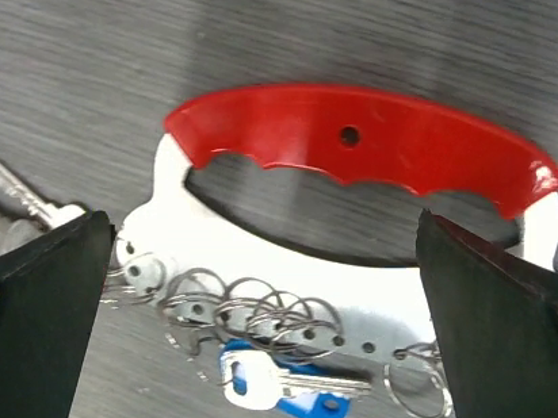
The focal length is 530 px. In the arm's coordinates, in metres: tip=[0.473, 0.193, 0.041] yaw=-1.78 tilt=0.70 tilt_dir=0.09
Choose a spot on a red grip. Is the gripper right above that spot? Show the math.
Red grip: at (355, 134)
Where the gripper would land: (279, 201)
Gap right in the picture ≈ 0.024 m
Gap up in the picture ≈ 0.022 m
Picture right, in the arm's axes = (cos(yaw), sin(yaw)) = (cos(-1.78), sin(-1.78)) = (-0.208, -0.978)
Picture up, in the arm's axes = (-sin(yaw), cos(yaw)) = (0.978, -0.208)
Move = gap right × picture right + gap up × picture up = 0.024 × (-0.208, -0.978) + 0.022 × (0.978, -0.208) = (0.017, -0.028) m
New position = tip + move = (0.473, 0.193) + (0.017, -0.028) = (0.490, 0.165) m
Length of the move = √(0.017² + (-0.028)²) = 0.033 m
Lined up (within 0.02 m)? 0.033 ≥ 0.02, so no
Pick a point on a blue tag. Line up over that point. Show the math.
Blue tag: at (320, 410)
Where the gripper would land: (279, 201)
Gap right in the picture ≈ 0.014 m
Gap up in the picture ≈ -0.078 m
Picture right, in the arm's axes = (cos(yaw), sin(yaw)) = (cos(-1.78), sin(-1.78)) = (-0.208, -0.978)
Picture up, in the arm's axes = (-sin(yaw), cos(yaw)) = (0.978, -0.208)
Move = gap right × picture right + gap up × picture up = 0.014 × (-0.208, -0.978) + (-0.078) × (0.978, -0.208) = (-0.079, 0.003) m
New position = tip + move = (0.473, 0.193) + (-0.079, 0.003) = (0.394, 0.196) m
Length of the move = √((-0.079)² + 0.003²) = 0.079 m
Lined up to begin with (within 0.02 m)? 0.079 ≥ 0.02, so no
